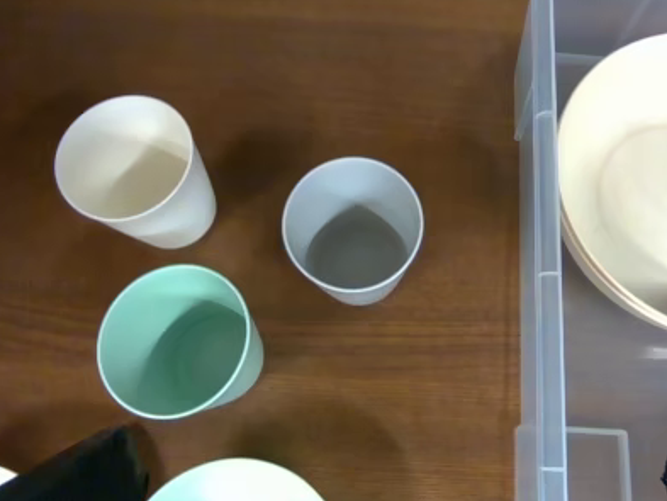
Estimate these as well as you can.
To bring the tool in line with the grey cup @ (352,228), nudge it left.
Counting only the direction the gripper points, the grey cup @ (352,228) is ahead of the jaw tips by 27.7cm.
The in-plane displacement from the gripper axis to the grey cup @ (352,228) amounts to 4.0cm to the left and 7.6cm down.
